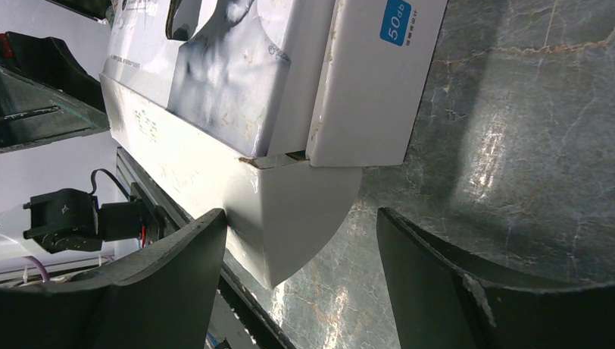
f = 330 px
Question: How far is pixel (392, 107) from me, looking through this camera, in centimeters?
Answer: 14.1

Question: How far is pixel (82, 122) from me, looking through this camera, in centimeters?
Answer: 25.5

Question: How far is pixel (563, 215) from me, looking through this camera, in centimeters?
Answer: 11.3

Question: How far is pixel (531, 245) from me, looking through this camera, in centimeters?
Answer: 12.1

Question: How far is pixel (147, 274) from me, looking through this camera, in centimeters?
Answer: 7.5

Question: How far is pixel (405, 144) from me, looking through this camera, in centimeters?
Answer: 15.7

